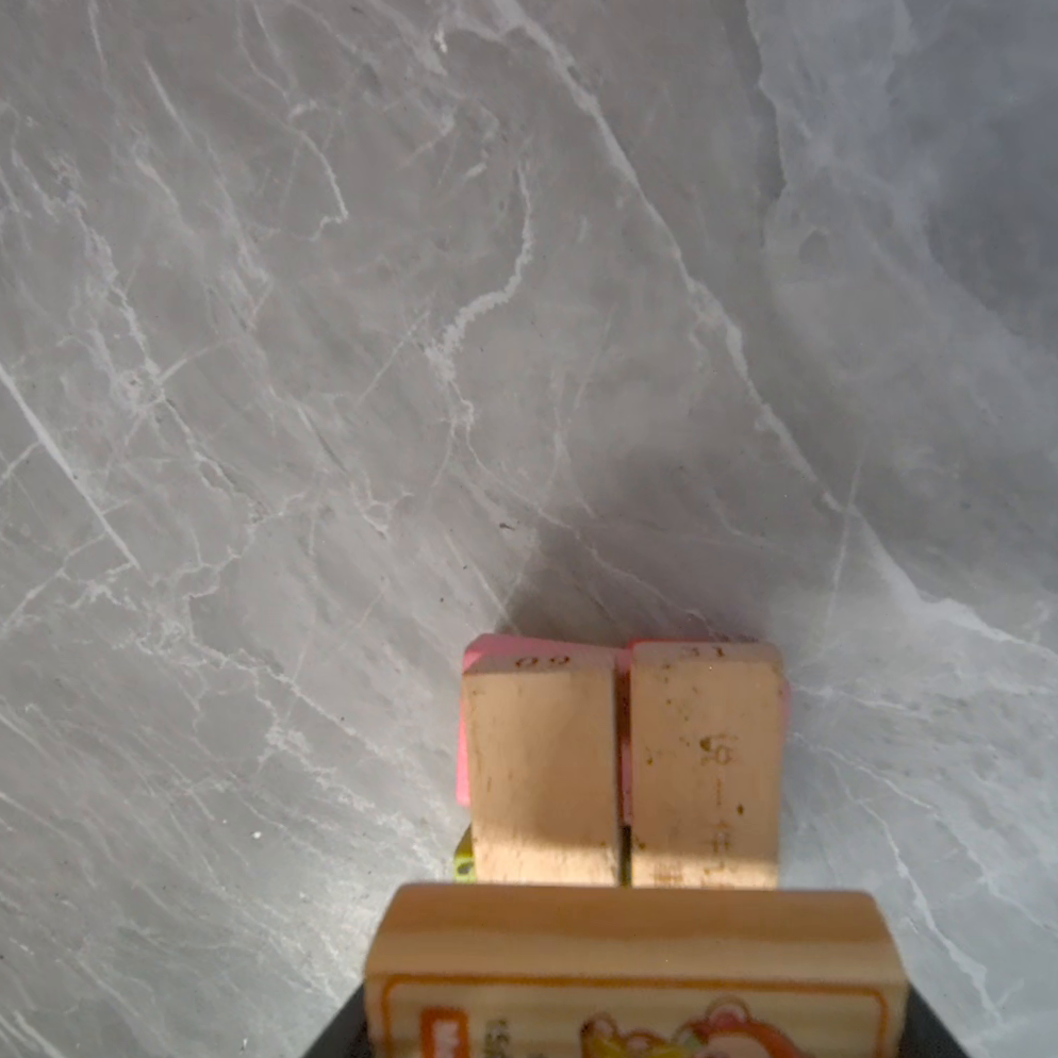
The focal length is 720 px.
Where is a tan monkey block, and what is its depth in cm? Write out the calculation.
Position in the image: (605, 1031)
Endpoints: (370, 1026), (898, 1037)
Span in pixels = √((898 − 370)² + (1037 − 1026)²) = 528 px
Real span ≈ 5.8 cm
Depth = focal length × real span ÷ span in pixels = 720 × 5.8 ÷ 528 = 7.9 cm
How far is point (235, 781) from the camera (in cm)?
16.9
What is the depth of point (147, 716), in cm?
16.8
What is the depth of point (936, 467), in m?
0.15
